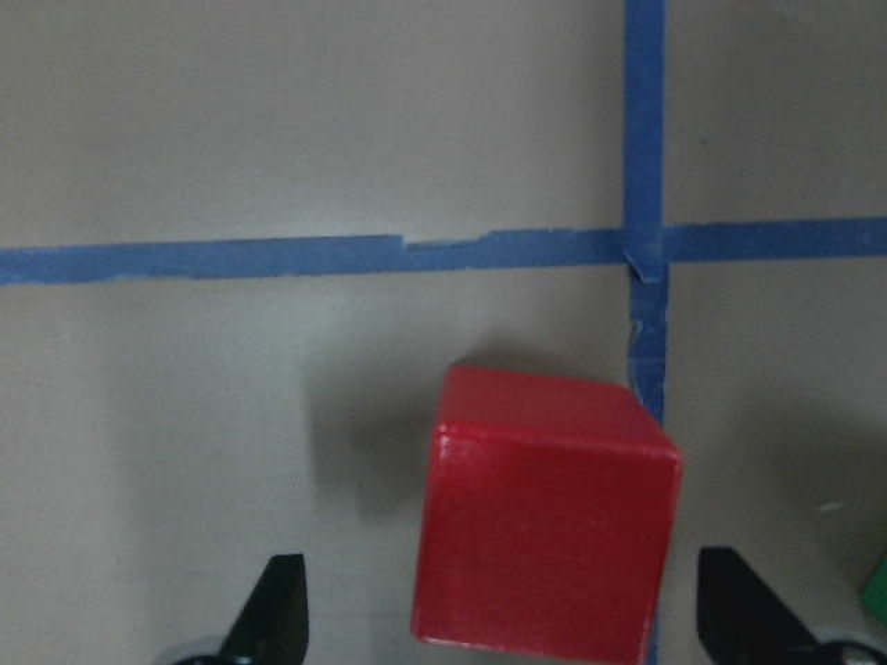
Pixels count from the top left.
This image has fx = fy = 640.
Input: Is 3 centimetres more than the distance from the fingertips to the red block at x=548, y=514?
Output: No
